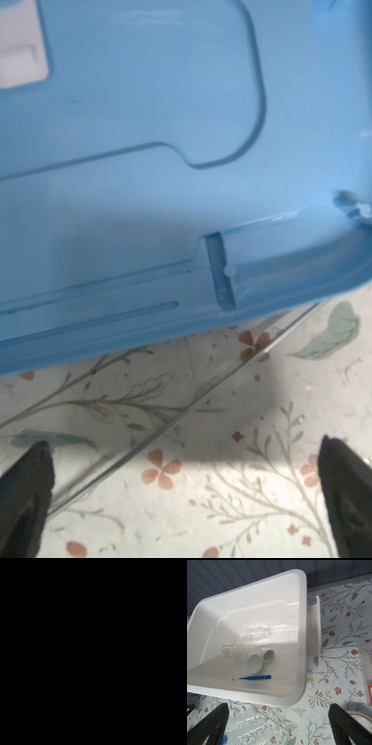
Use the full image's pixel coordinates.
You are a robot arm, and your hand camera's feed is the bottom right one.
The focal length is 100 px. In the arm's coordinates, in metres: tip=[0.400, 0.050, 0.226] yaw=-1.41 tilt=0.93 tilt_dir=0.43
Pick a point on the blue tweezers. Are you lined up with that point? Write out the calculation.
Blue tweezers: at (256, 677)
Where the gripper would land, going straight down: (289, 706)
Gap right in the picture ≈ -0.150 m
Gap up in the picture ≈ 0.071 m
Picture right, in the arm's axes = (cos(yaw), sin(yaw)) = (cos(-1.41), sin(-1.41)) = (0.160, -0.987)
Picture up, in the arm's axes = (-sin(yaw), cos(yaw)) = (0.987, 0.160)
Move = gap right * picture right + gap up * picture up = -0.150 * (0.160, -0.987) + 0.071 * (0.987, 0.160) = (0.046, 0.159) m
New position = tip + move = (0.400, 0.050) + (0.046, 0.159) = (0.446, 0.209) m
Length of the move = sqrt(0.046^2 + 0.159^2) = 0.166 m
Lined up (within 0.02 m)? 0.166 >= 0.02, so no
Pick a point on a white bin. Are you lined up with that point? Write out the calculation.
White bin: at (302, 640)
Where the gripper would land, going straight down: (289, 706)
Gap right in the picture ≈ 0.025 m
Gap up in the picture ≈ 0.081 m
Picture right, in the arm's axes = (cos(yaw), sin(yaw)) = (cos(-1.41), sin(-1.41)) = (0.160, -0.987)
Picture up, in the arm's axes = (-sin(yaw), cos(yaw)) = (0.987, 0.160)
Move = gap right * picture right + gap up * picture up = 0.025 * (0.160, -0.987) + 0.081 * (0.987, 0.160) = (0.084, -0.012) m
New position = tip + move = (0.400, 0.050) + (0.084, -0.012) = (0.484, 0.038) m
Length of the move = sqrt(0.084^2 + (-0.012)^2) = 0.085 m
Lined up (within 0.02 m)? 0.085 >= 0.02, so no
